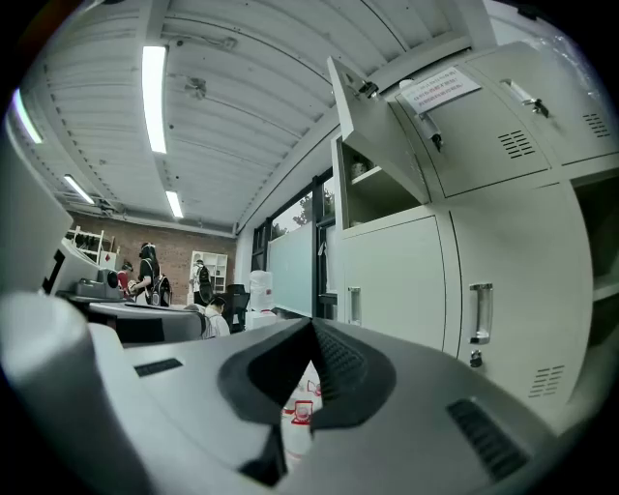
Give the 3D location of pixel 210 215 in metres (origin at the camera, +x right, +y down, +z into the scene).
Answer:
(-2.858, -0.911, 3.569)

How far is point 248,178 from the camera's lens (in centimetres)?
231.8

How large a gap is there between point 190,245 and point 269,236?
2811 mm

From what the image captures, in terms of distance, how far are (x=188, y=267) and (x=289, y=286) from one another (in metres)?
3.570

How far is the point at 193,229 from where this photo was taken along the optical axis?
3713 millimetres

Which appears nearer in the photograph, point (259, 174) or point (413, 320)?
point (413, 320)

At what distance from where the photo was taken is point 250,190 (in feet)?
8.874

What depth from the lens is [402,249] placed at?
30.5 cm

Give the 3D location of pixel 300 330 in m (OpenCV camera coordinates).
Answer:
(-0.008, 0.056, 0.092)

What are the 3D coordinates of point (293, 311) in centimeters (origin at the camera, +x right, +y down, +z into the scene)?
(-28.2, 95.7, 206.9)

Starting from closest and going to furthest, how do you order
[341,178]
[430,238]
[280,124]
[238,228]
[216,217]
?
[430,238] < [341,178] < [280,124] < [216,217] < [238,228]

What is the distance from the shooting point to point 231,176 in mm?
2207

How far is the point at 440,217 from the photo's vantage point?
0.800ft

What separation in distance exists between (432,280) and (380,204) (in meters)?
0.518

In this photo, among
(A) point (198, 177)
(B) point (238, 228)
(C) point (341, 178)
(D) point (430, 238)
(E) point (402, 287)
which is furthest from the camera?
(B) point (238, 228)

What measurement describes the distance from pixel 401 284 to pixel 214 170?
9.311ft

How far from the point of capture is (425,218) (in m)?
0.271

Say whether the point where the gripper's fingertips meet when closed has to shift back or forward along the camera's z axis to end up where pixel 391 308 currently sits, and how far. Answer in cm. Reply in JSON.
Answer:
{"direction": "forward", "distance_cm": 19.8}

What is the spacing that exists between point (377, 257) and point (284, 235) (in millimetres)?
2293

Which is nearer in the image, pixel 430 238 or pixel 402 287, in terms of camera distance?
pixel 430 238

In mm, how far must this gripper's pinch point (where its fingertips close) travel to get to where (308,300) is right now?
1814

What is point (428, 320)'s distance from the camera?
0.234 metres

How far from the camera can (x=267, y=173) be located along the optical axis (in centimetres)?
223.9

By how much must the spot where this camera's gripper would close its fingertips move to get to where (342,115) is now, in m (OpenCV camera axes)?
(0.047, -0.230, 0.048)

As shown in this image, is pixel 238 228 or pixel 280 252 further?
pixel 238 228

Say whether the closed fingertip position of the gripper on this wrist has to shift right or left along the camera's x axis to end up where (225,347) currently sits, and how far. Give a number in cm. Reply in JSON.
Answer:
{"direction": "left", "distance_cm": 3.4}

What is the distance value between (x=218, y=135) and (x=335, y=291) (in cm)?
235.5
